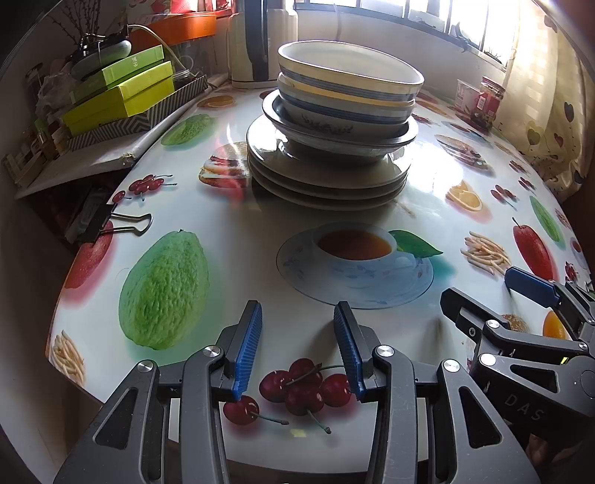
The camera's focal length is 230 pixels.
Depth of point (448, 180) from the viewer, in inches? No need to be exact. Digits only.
8

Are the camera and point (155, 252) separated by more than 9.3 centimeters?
yep

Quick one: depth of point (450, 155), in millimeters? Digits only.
240

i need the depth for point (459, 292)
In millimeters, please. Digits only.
109

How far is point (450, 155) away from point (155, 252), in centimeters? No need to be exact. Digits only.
36

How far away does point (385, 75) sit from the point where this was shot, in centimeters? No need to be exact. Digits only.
15

